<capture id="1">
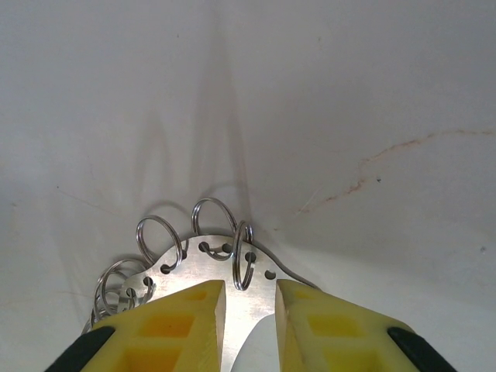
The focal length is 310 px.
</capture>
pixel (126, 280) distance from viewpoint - 12.9 cm
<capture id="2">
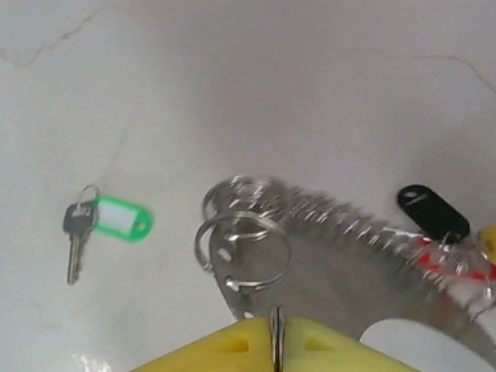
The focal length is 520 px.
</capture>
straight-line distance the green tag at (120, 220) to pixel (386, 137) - 17.3 cm
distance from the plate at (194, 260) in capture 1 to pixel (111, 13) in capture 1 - 9.3 cm
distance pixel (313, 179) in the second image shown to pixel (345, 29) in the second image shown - 11.2 cm
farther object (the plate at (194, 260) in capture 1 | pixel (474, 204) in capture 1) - the plate at (194, 260) in capture 1
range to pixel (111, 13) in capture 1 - 10.4 cm
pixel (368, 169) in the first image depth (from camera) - 9.7 cm
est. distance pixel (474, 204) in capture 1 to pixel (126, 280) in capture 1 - 13.2 cm
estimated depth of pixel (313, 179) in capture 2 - 31.2 cm
